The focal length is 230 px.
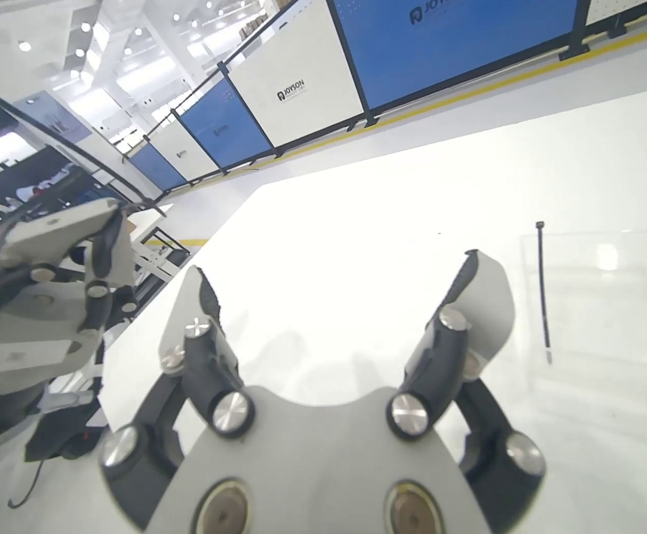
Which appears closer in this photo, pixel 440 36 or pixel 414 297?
pixel 414 297

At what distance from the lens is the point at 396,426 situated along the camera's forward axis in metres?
0.055

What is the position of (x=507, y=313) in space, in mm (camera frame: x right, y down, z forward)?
(63, 16, 75)

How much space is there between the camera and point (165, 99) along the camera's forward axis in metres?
4.233

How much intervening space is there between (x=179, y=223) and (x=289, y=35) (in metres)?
2.486

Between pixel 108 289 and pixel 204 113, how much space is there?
3.560 metres

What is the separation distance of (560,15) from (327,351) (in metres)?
2.418

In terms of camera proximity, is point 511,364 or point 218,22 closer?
point 511,364

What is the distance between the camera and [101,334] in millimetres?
169

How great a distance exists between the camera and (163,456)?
0.070 metres

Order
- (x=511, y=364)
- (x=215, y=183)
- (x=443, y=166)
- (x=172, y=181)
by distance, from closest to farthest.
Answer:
(x=511, y=364) < (x=443, y=166) < (x=215, y=183) < (x=172, y=181)

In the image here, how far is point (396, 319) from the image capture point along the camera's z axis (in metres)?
0.235

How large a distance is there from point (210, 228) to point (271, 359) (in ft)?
8.495

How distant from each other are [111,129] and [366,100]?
15.164ft

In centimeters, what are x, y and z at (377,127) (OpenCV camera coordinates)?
(51.7, -131.7, 201.7)

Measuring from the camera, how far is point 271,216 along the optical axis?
519mm

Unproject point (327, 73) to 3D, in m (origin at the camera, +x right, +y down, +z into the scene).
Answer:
(0.046, -1.760, 1.941)

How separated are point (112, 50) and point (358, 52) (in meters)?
4.472

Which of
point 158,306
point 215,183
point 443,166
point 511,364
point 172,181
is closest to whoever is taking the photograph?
point 511,364

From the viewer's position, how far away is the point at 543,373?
15.4 cm

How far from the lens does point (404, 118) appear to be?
1.867 meters

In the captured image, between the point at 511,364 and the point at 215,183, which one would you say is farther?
the point at 215,183

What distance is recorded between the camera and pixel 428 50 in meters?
1.565
